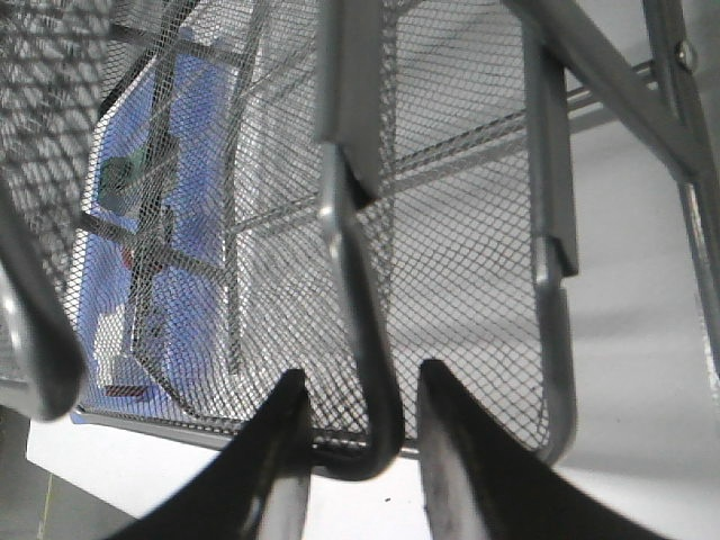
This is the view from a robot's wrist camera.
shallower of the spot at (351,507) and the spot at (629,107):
spot at (629,107)
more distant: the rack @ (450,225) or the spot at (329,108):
rack @ (450,225)
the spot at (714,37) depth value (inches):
7
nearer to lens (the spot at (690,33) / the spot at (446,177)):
spot at (690,33)
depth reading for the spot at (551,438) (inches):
5
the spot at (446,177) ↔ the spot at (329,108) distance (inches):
6
